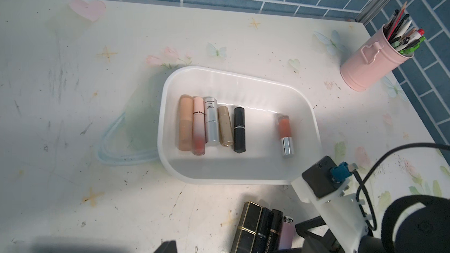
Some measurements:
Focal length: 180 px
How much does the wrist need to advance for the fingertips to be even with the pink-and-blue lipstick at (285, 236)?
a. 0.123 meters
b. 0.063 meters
a
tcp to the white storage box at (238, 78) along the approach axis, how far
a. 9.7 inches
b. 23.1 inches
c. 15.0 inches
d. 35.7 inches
a
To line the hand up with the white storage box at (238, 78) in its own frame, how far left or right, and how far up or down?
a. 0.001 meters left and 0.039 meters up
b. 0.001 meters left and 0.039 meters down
a
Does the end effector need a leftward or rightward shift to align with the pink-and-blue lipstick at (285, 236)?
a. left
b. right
b
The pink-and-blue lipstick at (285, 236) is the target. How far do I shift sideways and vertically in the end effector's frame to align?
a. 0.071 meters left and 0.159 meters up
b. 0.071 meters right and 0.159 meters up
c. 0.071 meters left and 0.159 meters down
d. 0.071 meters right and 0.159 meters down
d
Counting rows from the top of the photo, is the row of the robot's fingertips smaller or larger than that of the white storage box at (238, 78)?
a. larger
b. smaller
a
